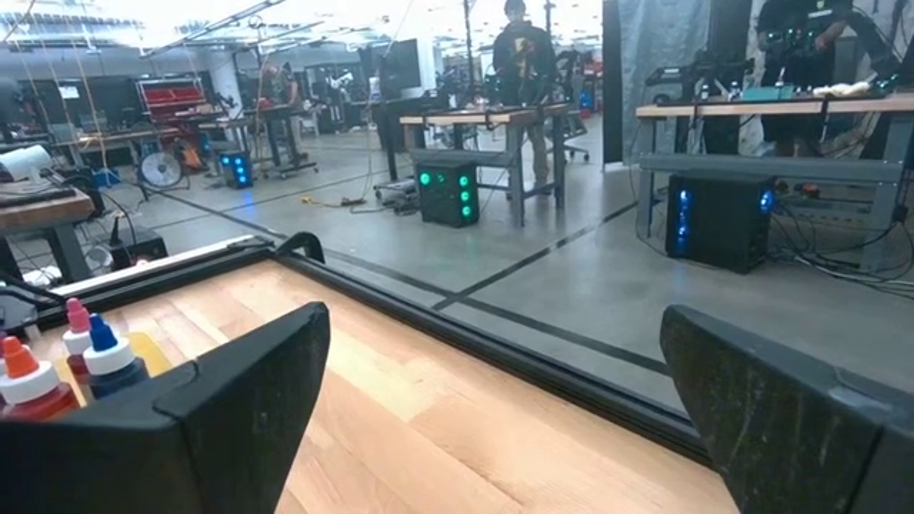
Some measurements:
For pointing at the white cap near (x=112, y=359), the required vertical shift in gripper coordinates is down.
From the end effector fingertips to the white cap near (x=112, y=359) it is 33 cm.
